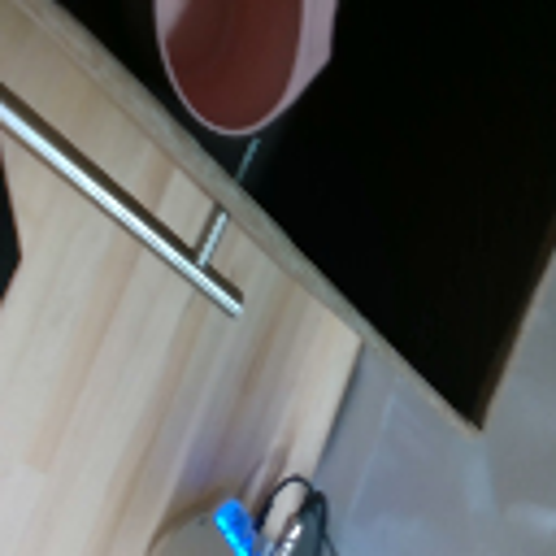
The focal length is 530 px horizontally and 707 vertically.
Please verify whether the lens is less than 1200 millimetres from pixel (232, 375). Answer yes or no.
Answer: yes
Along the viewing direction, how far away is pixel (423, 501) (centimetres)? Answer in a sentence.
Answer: In camera coordinates, pixel (423, 501) has a depth of 64.4 centimetres.
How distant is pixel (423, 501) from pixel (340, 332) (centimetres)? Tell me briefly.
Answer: Straight-line distance, pixel (340, 332) to pixel (423, 501): 20.1 centimetres.
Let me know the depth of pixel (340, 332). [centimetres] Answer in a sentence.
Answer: Looking through the camera, pixel (340, 332) is about 76.0 centimetres away.
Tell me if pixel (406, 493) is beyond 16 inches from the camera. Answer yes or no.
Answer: yes
